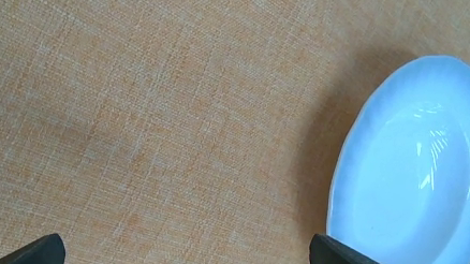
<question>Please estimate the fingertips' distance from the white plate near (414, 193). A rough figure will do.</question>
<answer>237 mm</answer>
